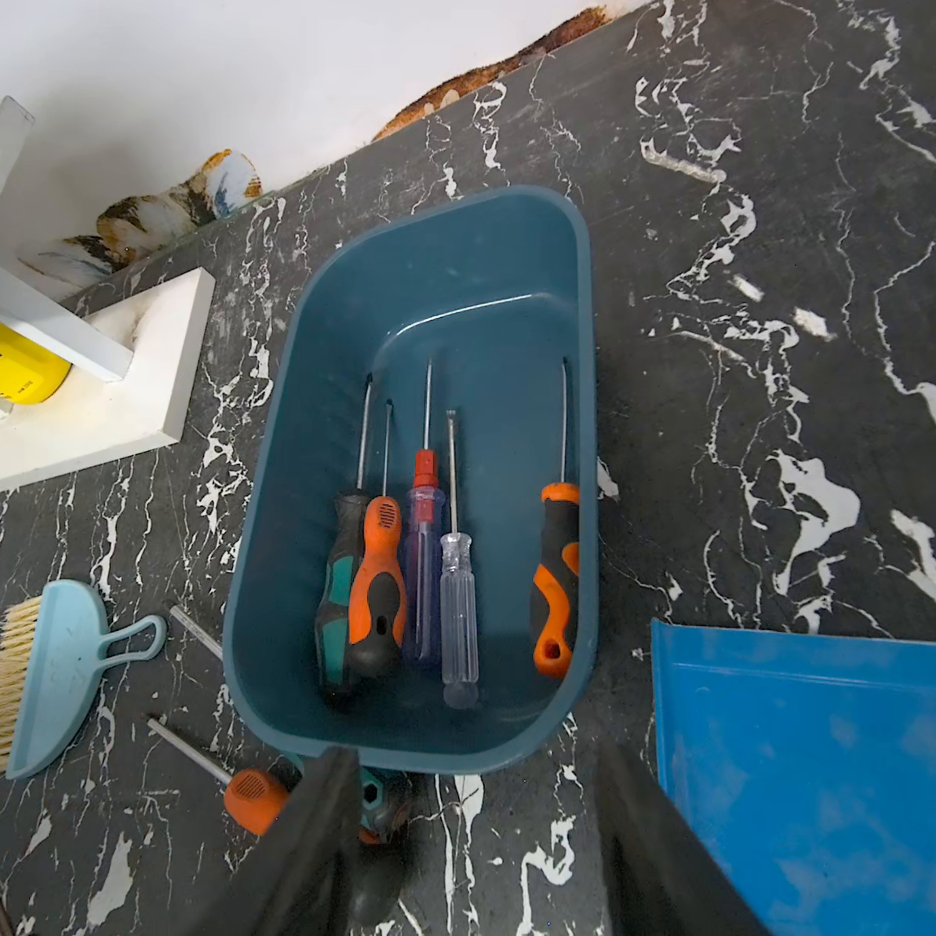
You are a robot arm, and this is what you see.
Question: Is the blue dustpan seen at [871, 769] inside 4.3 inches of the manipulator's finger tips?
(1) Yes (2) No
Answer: 2

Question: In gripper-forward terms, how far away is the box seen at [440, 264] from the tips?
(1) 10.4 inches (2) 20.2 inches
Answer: 1

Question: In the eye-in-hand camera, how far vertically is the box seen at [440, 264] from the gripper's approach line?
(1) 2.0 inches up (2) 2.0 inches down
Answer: 1

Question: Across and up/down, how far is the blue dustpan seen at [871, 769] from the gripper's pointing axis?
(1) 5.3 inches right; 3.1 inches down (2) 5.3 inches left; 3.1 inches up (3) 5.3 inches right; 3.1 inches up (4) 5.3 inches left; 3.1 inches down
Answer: 1

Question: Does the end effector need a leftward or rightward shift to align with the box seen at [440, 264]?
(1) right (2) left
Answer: 2

